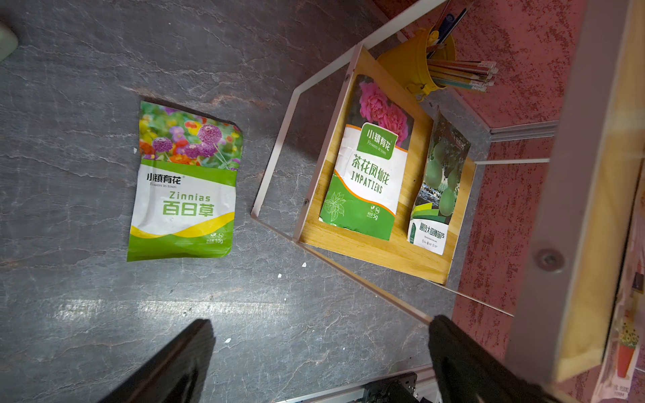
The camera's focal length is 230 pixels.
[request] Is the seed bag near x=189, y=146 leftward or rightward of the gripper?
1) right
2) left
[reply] 2
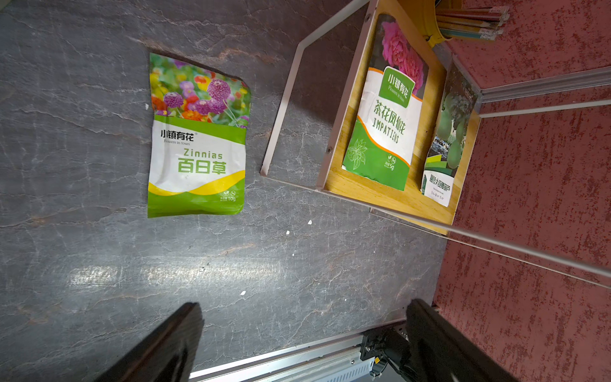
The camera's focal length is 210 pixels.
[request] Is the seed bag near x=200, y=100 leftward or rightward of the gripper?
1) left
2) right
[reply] 1
